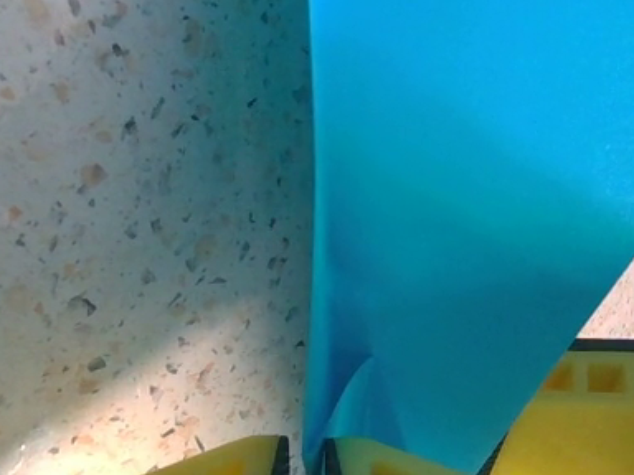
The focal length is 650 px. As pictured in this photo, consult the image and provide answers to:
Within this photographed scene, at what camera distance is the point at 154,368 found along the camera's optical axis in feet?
0.352

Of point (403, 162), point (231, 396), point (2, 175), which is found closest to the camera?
point (2, 175)

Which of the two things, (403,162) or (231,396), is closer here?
(403,162)

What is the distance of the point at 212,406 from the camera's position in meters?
0.119

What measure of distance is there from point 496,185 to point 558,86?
17 millimetres

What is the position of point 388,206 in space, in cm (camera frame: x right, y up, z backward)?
(1.2, 0.5, -10.6)

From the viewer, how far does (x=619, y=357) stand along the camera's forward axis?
147 mm

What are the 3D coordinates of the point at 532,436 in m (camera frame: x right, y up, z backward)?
(0.047, -0.044, -0.143)

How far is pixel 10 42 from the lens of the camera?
0.078 m

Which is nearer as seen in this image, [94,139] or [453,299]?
[94,139]

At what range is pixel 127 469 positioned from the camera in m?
0.108

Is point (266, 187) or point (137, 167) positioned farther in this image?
point (266, 187)

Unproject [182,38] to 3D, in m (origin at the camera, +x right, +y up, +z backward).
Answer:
(-0.020, 0.030, -0.096)

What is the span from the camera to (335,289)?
0.112 metres

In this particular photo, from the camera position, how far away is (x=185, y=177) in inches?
4.03

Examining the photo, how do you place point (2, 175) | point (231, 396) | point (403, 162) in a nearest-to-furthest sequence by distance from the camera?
point (2, 175)
point (403, 162)
point (231, 396)

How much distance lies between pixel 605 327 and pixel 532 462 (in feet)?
0.529

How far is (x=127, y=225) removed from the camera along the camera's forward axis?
0.097 meters

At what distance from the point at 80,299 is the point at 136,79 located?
0.109 ft

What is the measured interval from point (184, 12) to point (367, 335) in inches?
2.47

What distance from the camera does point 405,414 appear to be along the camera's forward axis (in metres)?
0.126

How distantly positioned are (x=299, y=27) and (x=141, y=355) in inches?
2.46

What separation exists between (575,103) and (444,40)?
21 mm
